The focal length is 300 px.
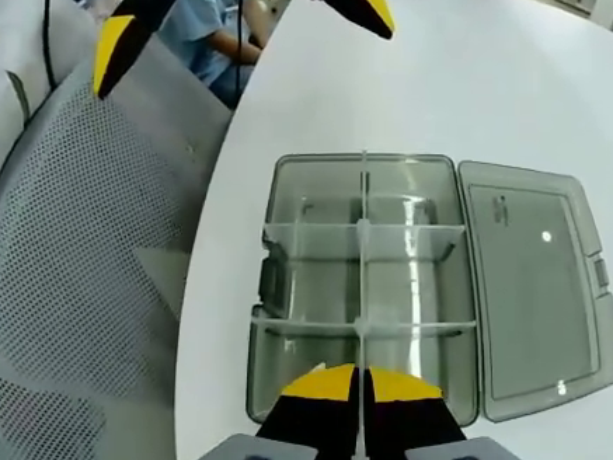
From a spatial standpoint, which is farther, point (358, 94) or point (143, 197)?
point (358, 94)

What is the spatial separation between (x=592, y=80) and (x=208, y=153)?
0.54 meters

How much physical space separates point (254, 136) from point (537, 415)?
1.068 ft

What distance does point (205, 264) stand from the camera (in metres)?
0.22

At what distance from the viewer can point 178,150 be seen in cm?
25.3

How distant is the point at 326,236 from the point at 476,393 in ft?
0.39

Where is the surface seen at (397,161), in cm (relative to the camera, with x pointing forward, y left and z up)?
(17.6, -5.6, 4.3)

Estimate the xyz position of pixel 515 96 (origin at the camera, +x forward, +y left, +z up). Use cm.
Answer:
(24.4, -22.4, 15.4)

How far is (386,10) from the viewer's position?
12.6cm

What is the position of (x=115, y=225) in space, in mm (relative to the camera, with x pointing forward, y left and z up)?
(205, 157, 4)

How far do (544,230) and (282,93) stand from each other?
0.28 m

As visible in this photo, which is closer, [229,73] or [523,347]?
[523,347]

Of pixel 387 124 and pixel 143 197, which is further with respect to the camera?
pixel 387 124

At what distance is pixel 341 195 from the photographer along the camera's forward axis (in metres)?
0.22

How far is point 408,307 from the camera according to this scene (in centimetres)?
17.5

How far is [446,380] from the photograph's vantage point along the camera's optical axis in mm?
145

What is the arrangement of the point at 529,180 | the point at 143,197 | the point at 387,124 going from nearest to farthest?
the point at 529,180 < the point at 143,197 < the point at 387,124

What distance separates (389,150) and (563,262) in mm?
163

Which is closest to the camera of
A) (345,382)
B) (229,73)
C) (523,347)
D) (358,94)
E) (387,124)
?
(345,382)

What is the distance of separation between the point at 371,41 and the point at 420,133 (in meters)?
0.18

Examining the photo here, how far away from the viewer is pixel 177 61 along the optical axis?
0.778 ft

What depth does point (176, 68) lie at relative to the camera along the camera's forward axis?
23.6cm

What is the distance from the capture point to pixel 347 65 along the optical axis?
30.2 cm
